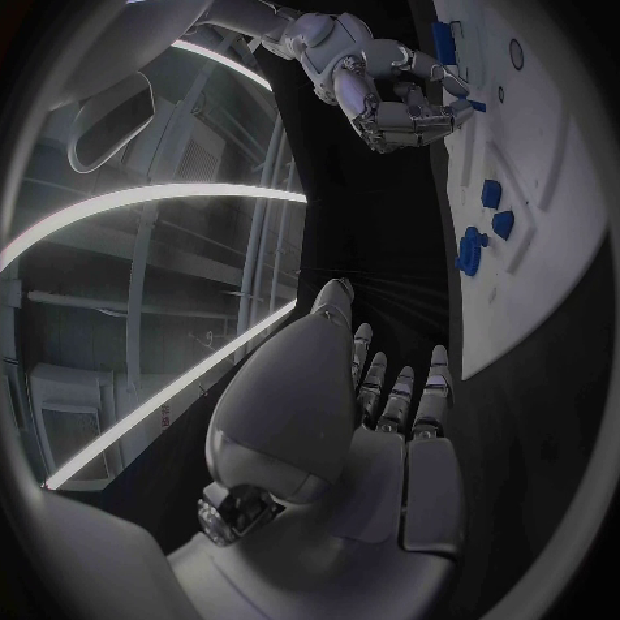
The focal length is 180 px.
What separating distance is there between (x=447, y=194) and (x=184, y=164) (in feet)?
8.068

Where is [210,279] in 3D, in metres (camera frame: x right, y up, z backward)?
(-1.273, 0.315, -2.031)

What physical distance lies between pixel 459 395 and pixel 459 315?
0.378 ft

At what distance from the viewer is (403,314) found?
40.45 inches

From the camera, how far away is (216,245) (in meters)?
2.045

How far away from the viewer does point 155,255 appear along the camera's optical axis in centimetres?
143.5

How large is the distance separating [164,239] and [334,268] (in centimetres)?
184.6

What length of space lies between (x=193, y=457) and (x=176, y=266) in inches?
67.88

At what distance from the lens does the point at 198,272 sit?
1883mm

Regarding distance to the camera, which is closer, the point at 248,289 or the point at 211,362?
the point at 211,362

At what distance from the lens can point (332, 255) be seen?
149.8 centimetres

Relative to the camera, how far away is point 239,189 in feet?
4.924

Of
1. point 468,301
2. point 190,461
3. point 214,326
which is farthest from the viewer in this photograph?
point 214,326

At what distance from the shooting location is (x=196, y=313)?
1.968 metres

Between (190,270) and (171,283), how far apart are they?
10.49 inches

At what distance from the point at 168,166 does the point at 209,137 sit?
2.185 ft

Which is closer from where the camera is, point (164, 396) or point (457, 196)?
point (457, 196)

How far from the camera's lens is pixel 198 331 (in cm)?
206.7

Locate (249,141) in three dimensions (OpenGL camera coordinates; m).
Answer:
(-0.897, 2.001, -2.069)

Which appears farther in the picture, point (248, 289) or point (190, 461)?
point (248, 289)

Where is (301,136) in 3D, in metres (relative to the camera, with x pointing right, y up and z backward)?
(-0.068, 1.113, -1.148)

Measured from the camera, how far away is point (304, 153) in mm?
1272

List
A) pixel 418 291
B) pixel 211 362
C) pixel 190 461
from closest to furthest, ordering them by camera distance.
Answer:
pixel 190 461 < pixel 418 291 < pixel 211 362
